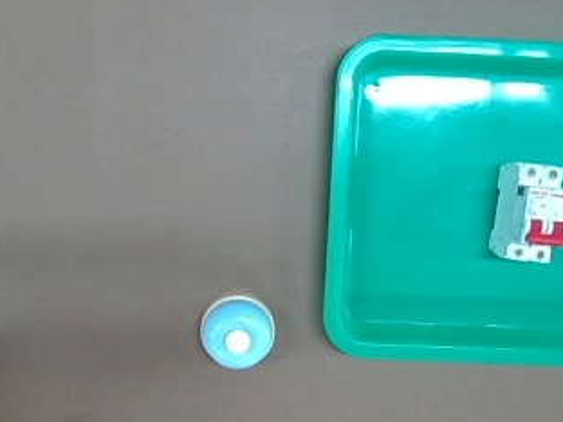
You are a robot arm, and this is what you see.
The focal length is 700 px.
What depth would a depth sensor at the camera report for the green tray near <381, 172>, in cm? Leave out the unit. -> 60.6
